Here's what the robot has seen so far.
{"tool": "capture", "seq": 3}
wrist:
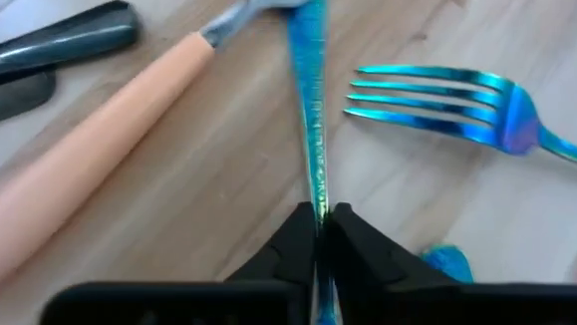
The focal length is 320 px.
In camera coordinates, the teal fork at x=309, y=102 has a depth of 11 cm.
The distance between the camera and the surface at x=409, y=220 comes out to 10 cm.
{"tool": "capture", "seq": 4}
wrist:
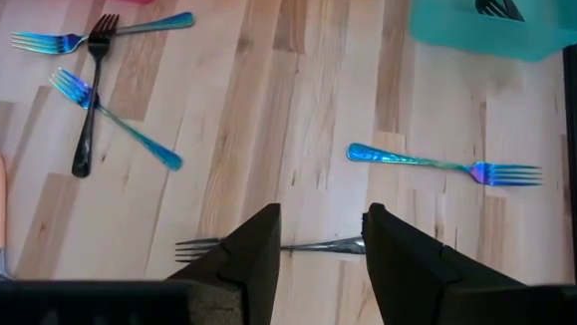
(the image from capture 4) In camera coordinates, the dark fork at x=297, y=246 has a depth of 34 cm.
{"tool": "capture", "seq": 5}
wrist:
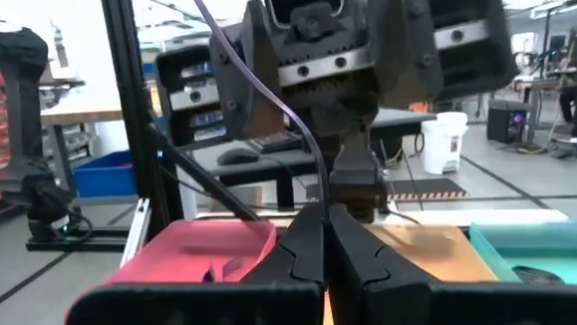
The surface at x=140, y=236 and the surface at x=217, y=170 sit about 36 cm from each other.
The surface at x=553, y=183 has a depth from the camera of 289 cm.
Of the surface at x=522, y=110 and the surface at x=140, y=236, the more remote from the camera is the surface at x=522, y=110.
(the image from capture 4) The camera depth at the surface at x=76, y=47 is 39 cm.
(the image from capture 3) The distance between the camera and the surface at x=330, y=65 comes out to 11 cm.
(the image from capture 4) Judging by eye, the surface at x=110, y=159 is 36 cm from the camera.
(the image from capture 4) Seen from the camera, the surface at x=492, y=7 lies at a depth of 39 cm.
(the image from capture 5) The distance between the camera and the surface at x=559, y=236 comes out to 49 cm.
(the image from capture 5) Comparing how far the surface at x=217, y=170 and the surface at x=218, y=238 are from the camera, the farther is the surface at x=217, y=170.
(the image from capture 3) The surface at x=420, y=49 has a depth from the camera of 12 cm.
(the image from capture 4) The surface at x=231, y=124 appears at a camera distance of 37 cm.
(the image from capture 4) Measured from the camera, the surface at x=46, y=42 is 38 cm away.
